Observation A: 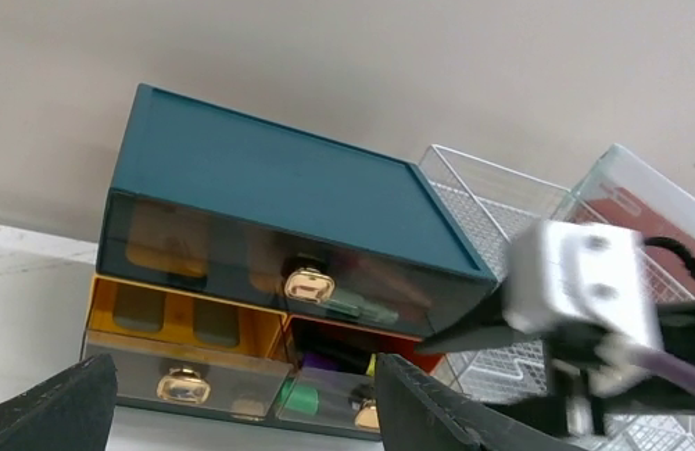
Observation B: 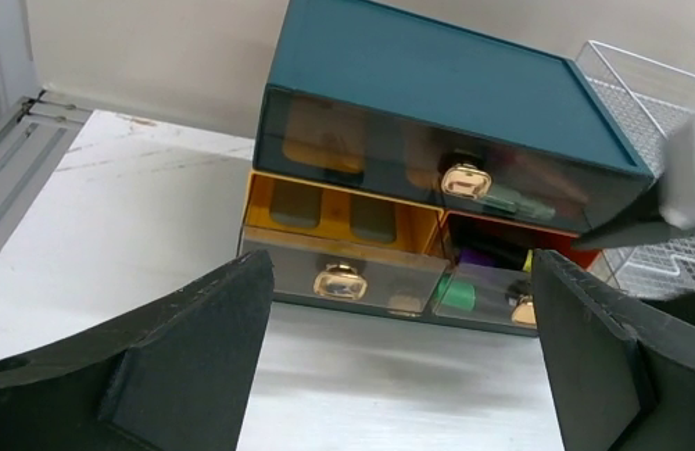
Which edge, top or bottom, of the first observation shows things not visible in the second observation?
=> top
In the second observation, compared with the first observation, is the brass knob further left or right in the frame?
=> right
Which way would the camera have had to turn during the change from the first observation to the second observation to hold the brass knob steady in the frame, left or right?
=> right
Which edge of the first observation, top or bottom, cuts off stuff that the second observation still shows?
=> bottom
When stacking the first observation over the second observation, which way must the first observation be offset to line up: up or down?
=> up
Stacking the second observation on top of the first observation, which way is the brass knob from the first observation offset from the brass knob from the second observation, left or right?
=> left
